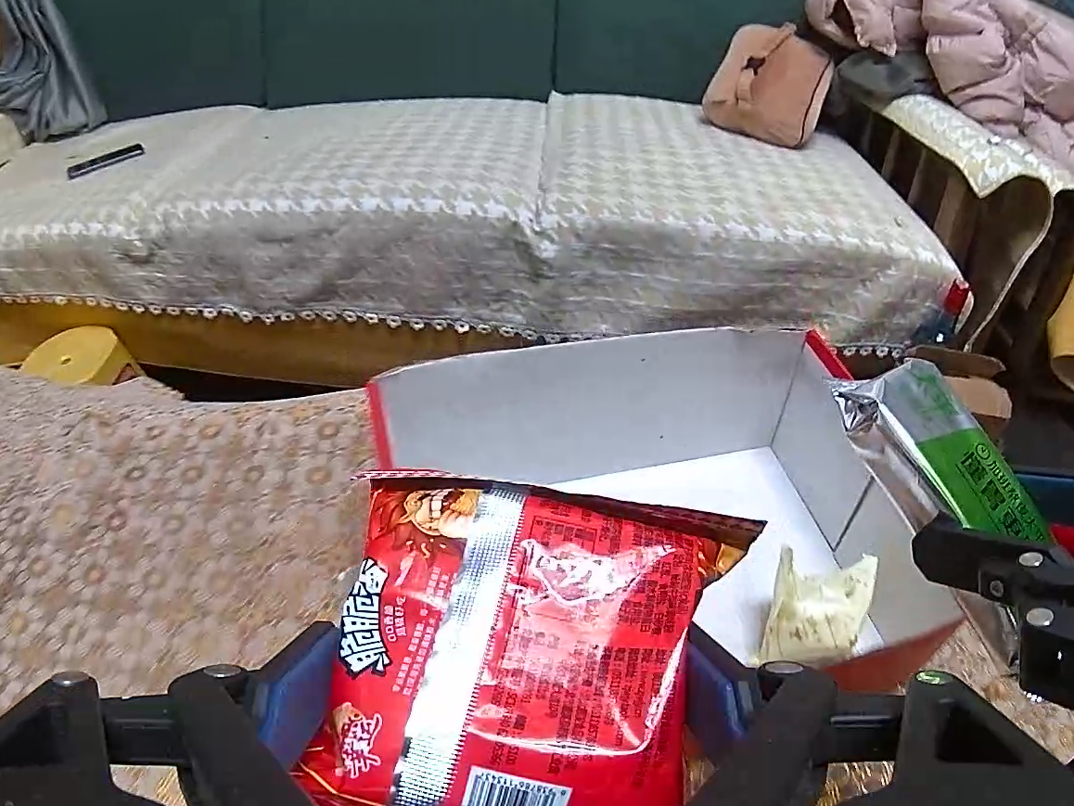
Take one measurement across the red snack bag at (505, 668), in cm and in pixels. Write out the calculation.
True size ≈ 6.8 cm
Opposite edges: (339, 644), (683, 694)
Size in the image = √((683 − 339)² + (694 − 644)²) = 348 px
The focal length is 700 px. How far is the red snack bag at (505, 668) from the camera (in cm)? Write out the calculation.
Distance = focal length × true size ÷ size in the image = 700 × 6.8 ÷ 348 = 13.7 cm
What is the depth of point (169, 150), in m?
1.112
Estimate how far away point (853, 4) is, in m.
0.913
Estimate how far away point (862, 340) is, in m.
0.974
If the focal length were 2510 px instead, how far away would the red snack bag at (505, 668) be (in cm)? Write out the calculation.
Distance = focal length × true size ÷ size in the image = 2510 × 6.8 ÷ 348 = 49.0 cm
